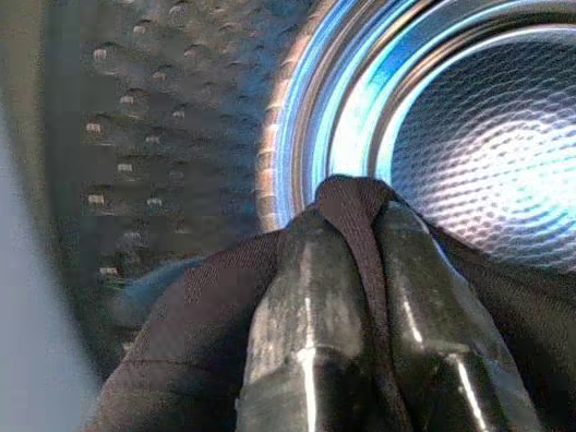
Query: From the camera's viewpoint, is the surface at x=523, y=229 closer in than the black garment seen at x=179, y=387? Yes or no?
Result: no
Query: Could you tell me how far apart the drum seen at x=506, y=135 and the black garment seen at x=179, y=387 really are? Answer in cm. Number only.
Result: 53.9
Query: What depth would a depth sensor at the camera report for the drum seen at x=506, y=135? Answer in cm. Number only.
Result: 51.9
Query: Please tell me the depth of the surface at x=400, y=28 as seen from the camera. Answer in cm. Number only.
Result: 54.1
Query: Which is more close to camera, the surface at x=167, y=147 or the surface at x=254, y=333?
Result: surface at x=254, y=333
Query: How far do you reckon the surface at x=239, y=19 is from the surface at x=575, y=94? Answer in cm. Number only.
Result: 37.2
